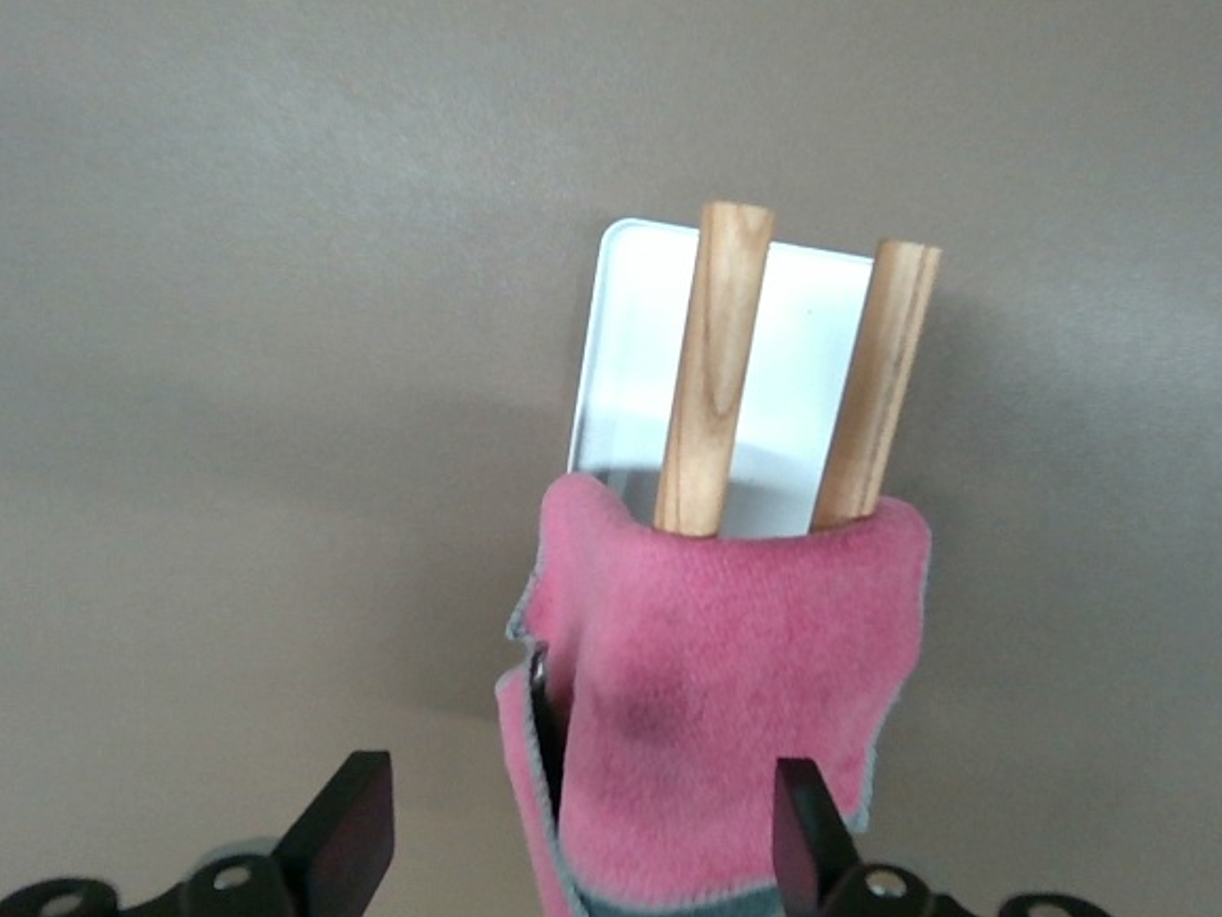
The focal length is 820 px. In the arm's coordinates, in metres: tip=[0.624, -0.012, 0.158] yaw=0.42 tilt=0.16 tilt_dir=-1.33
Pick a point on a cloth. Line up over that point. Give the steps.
Cloth: at (691, 663)
Spot straight below the gripper: (592, 737)
Offset right in the picture ≈ 0.024 m
Offset up in the picture ≈ 0.021 m
Picture right, in the arm's axes = (cos(yaw), sin(yaw)) = (cos(0.42), sin(0.42)) = (0.913, 0.408)
Picture up, in the arm's axes = (-sin(yaw), cos(yaw)) = (-0.408, 0.913)
Move = offset right × picture right + offset up × picture up = 0.024 × (0.913, 0.408) + 0.021 × (-0.408, 0.913) = (0.013, 0.029) m
New position = tip + move = (0.624, -0.012) + (0.013, 0.029) = (0.637, 0.017) m
Distance to move = √(0.013² + 0.029²) = 0.032 m
Already lined up (within 0.02 m)? 0.032 ≥ 0.02, so no
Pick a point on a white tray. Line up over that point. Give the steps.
White tray: at (812, 286)
Spot straight below the gripper: (592, 737)
Offset right in the picture ≈ 0.070 m
Offset up in the picture ≈ 0.103 m
Picture right, in the arm's axes = (cos(yaw), sin(yaw)) = (cos(0.42), sin(0.42)) = (0.913, 0.408)
Picture up, in the arm's axes = (-sin(yaw), cos(yaw)) = (-0.408, 0.913)
Move = offset right × picture right + offset up × picture up = 0.070 × (0.913, 0.408) + 0.103 × (-0.408, 0.913) = (0.022, 0.123) m
New position = tip + move = (0.624, -0.012) + (0.022, 0.123) = (0.646, 0.111) m
Distance to move = √(0.022² + 0.123²) = 0.125 m
Already lined up (within 0.02 m)? 0.125 ≥ 0.02, so no
